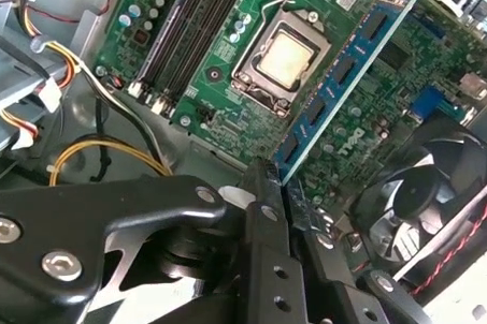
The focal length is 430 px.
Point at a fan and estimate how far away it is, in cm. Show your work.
Position in the image: (401, 212)
Opposite edges: (367, 245), (471, 135)
Size in the image = √((471 − 367)² + (245 − 135)²) = 151 px
True size ≈ 9.2 cm
Depth = focal length × true size ÷ size in the image = 430 × 9.2 ÷ 151 = 26.2 cm
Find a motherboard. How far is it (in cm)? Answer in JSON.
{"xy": [233, 49], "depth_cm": 31.0}
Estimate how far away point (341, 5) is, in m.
0.295
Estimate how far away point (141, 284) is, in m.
0.109
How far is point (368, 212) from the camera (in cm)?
30.2
